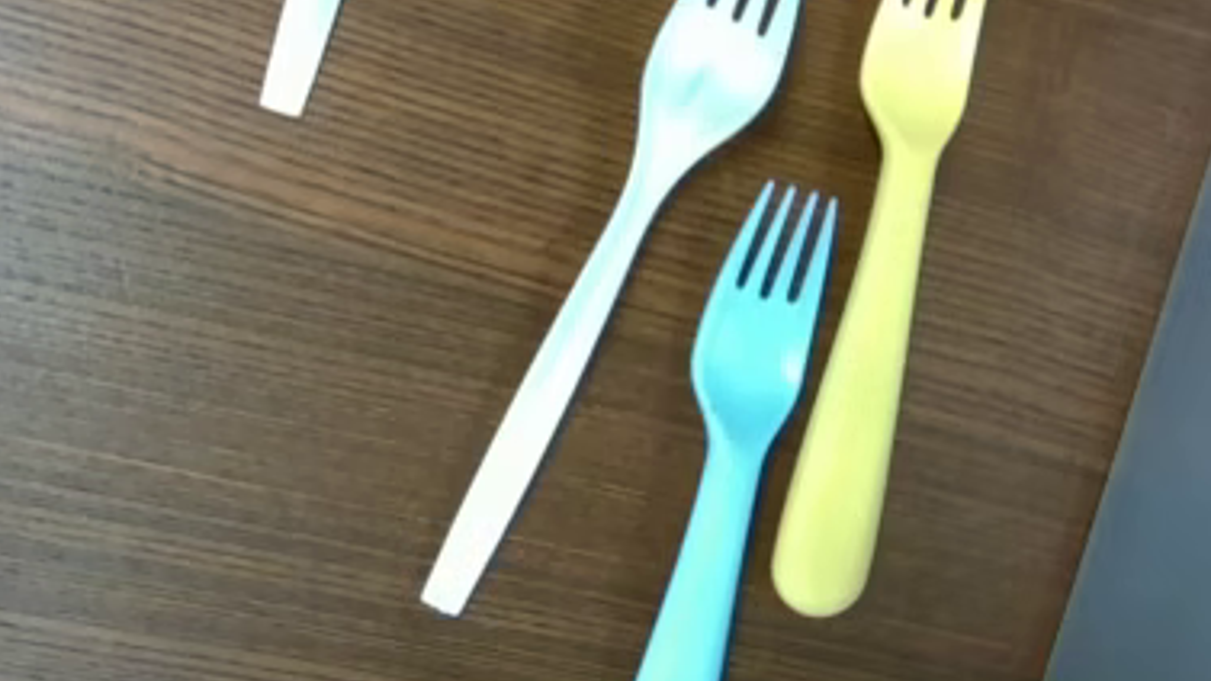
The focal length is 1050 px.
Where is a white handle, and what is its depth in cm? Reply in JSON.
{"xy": [557, 364], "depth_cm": 22.6}
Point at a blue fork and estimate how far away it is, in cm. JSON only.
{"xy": [759, 322], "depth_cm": 22.9}
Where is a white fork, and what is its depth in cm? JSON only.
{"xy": [724, 43], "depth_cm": 21.9}
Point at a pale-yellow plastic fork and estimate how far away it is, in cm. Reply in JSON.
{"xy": [929, 17], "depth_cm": 23.4}
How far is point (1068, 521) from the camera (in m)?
0.242
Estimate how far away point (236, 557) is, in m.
0.219
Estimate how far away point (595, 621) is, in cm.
22.8
